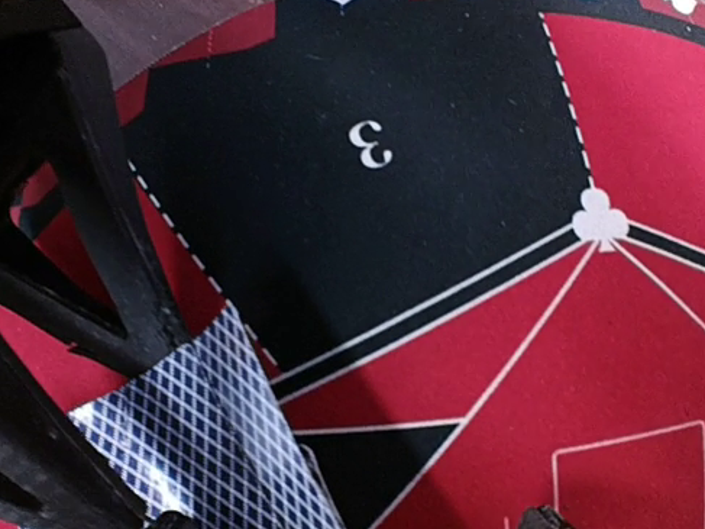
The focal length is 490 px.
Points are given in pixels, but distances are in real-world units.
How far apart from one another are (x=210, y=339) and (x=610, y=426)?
0.323 ft

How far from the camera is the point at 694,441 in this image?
0.101 m

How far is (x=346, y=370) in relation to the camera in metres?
0.112

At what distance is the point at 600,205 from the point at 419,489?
0.085 m

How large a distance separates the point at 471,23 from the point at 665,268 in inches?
3.57

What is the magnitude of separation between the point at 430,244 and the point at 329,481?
0.061m

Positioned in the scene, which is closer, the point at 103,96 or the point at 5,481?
the point at 5,481

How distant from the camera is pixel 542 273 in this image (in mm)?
115

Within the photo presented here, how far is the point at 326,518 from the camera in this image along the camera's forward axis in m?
0.102

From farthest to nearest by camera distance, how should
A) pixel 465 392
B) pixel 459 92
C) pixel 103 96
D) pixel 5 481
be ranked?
pixel 459 92
pixel 465 392
pixel 103 96
pixel 5 481

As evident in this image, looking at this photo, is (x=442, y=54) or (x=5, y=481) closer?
(x=5, y=481)

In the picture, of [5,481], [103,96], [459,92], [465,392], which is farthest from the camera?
[459,92]

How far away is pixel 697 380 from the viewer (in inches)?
4.15

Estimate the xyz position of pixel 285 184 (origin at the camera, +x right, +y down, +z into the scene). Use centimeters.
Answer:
(-1.7, -2.1, 12.5)

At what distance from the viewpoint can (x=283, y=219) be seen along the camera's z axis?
123mm

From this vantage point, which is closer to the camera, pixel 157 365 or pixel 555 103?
pixel 157 365

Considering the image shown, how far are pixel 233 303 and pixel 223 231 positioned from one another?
19 mm

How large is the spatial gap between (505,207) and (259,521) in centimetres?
9.6

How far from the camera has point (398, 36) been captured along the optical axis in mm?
135

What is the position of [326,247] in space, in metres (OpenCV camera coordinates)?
(-0.006, -0.004, 0.120)

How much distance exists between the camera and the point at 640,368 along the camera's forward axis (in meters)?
0.107

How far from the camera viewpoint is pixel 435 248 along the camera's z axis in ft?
0.389

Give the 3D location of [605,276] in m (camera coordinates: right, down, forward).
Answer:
(0.064, 0.003, 0.114)
